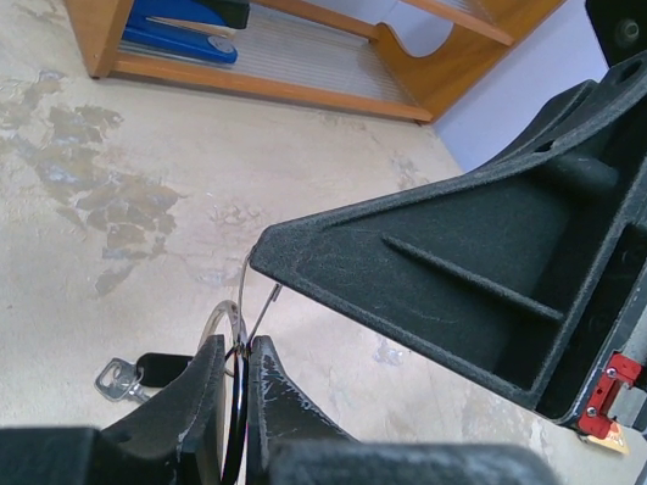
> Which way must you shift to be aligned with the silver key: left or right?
Left
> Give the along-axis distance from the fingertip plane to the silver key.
Approximately 0.062 m
